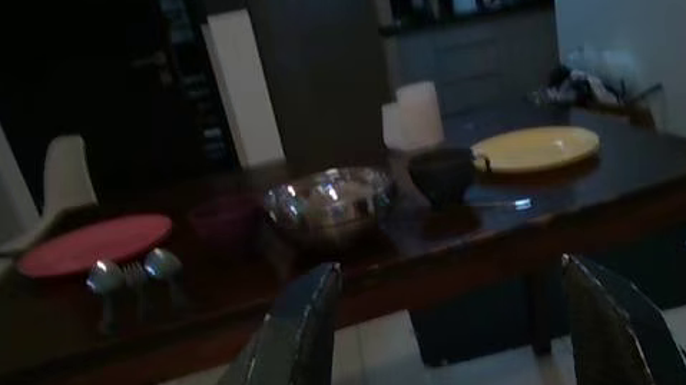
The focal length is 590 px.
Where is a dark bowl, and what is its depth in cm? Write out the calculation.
Position in the image: (444, 171)
Edge pixels: (416, 184), (476, 169)
Size in the image = √((476 - 416)² + (184 - 169)²) = 62 px
Real size ≈ 8.0 cm
Distance = focal length · real size / size in the image = 590 · 8.0 / 62 = 76.1 cm
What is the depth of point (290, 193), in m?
0.780
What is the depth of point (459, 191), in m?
0.780
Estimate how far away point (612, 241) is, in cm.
71.8
